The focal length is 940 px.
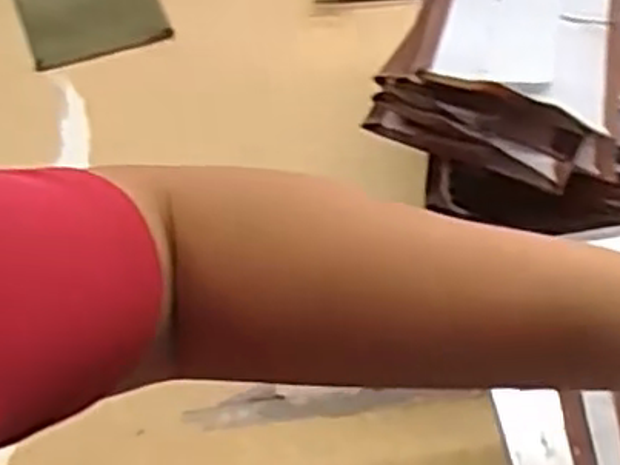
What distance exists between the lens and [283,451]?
1.814ft

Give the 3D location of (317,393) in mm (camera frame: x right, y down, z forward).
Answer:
(6, 97, 576)

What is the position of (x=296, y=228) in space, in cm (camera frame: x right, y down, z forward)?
(-0.4, -0.1, 35.4)

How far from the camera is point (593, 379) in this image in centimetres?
31.7

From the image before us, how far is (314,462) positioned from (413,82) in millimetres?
224

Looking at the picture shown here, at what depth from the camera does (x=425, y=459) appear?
543mm

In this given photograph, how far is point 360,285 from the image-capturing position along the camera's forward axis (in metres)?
0.341

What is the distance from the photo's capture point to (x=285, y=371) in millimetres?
376

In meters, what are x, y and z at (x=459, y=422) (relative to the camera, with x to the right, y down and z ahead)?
(0.089, 0.113, 0.555)

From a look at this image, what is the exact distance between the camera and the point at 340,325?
1.136 ft

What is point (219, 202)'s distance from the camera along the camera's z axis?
1.195 ft

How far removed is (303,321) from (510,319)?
3.17 inches

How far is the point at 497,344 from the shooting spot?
32.0 cm

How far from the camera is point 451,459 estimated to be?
0.540 metres
